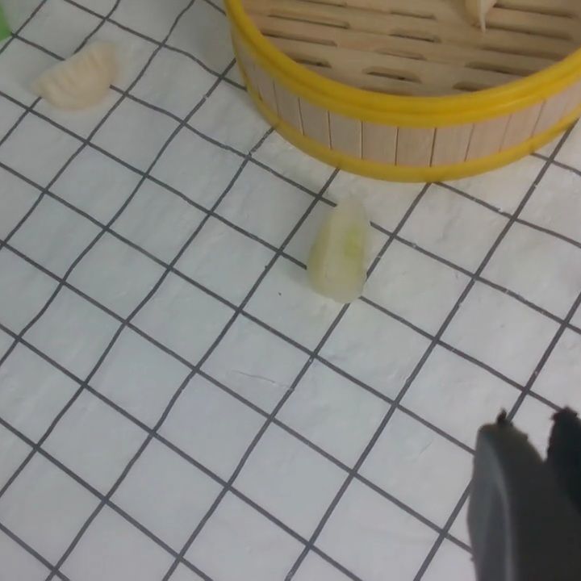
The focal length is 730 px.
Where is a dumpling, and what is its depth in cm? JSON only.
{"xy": [72, 85], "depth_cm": 44.7}
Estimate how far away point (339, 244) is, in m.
0.372
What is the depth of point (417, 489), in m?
0.347
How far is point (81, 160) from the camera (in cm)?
44.6
